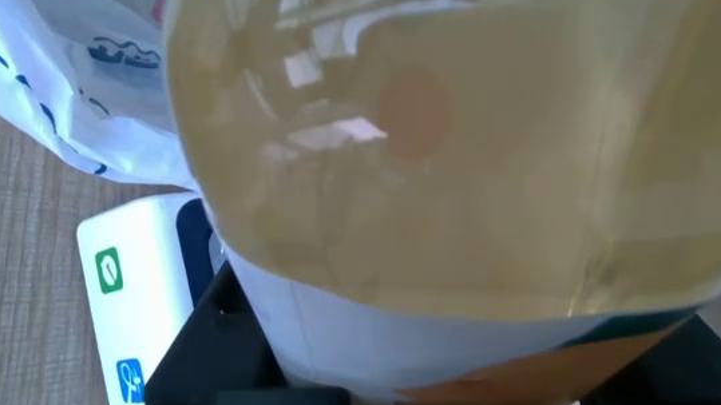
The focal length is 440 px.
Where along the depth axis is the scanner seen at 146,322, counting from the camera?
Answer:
17.9 cm
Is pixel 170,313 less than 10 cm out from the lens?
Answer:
No
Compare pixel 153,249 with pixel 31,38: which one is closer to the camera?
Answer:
Pixel 31,38
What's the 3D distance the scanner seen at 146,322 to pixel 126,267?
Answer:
2.4 cm
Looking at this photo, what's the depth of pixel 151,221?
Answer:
17.9 cm
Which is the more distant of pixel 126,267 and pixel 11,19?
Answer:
Pixel 126,267
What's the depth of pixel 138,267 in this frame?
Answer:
18.1 cm
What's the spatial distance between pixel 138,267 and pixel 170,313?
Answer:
2.4 cm
